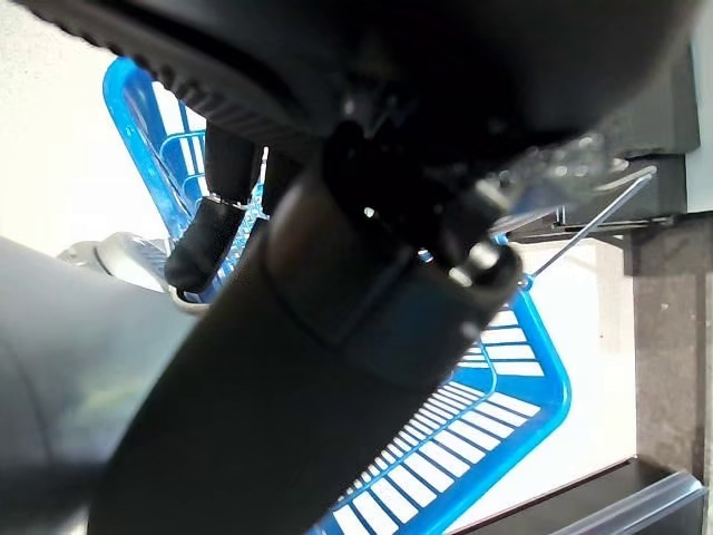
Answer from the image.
1. Who's closer to the camera, the point at column 591, row 220 or the point at column 504, row 515? Tell me briefly.
The point at column 591, row 220 is the nearer one.
2. Who's closer to the camera, the point at column 703, row 69 or the point at column 622, row 255? Tell me briefly.
The point at column 703, row 69 is the nearer one.
3. Who's closer to the camera, the point at column 39, row 147 or the point at column 621, row 244? Tell me briefly.
The point at column 39, row 147 is the nearer one.
4. How far into the scene is the point at column 565, row 507, counting from the camera in millimeters? Tell me briefly.
669 millimeters.
5. How distant is the point at column 622, row 255 from the point at column 565, row 507 in millimeters? Tell me briefly.
545 millimeters
